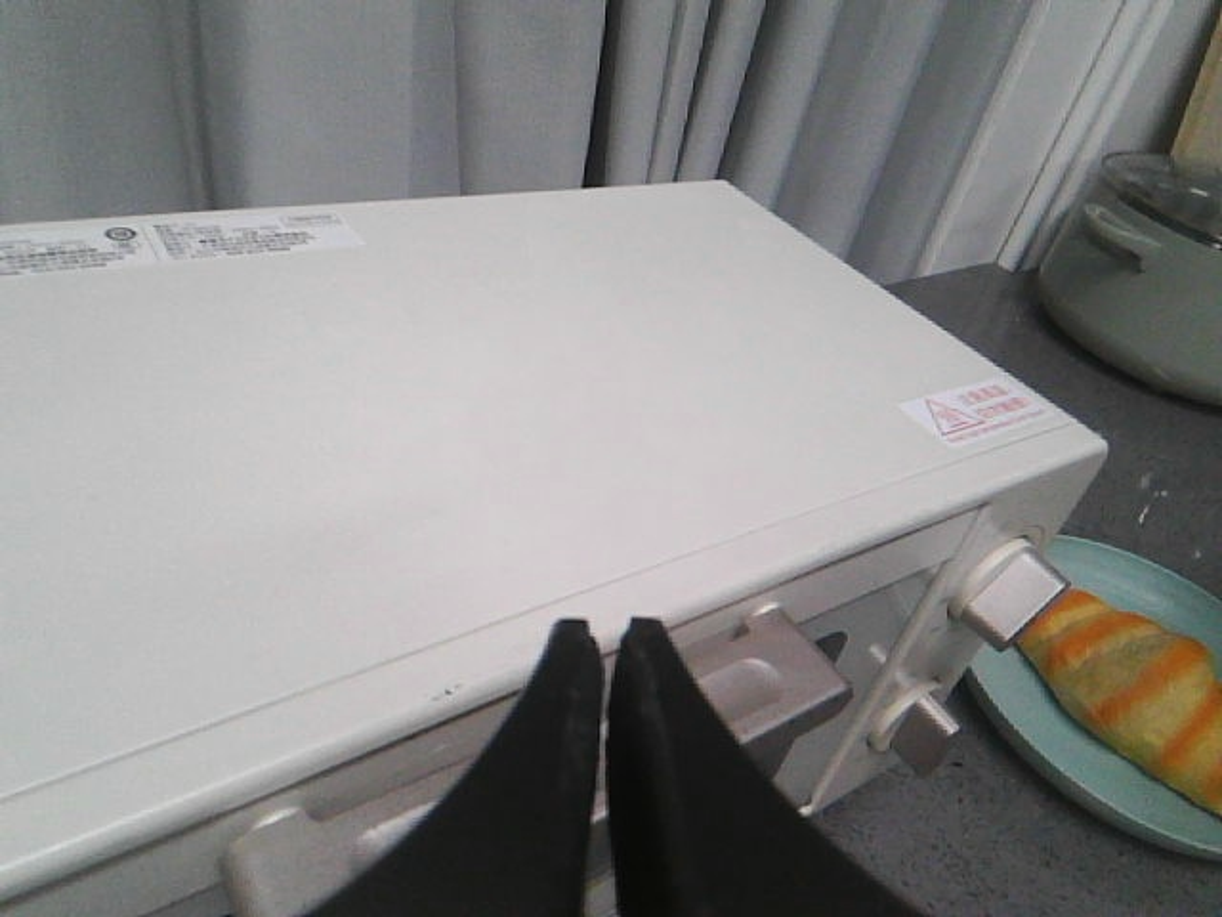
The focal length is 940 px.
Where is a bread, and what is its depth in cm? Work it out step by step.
Location: (1138, 682)
Edge pixels: (1107, 742), (1180, 637)
Apparent span = √((1180 − 1107)² + (742 − 637)²) = 128 px
Actual span ≈ 6.5 cm
Distance = focal length × actual span ÷ apparent span = 940 × 6.5 ÷ 128 = 47.7 cm
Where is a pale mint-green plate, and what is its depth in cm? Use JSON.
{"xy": [1083, 768], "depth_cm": 43.9}
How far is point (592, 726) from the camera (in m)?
0.086
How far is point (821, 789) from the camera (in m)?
0.342
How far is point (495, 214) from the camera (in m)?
0.346
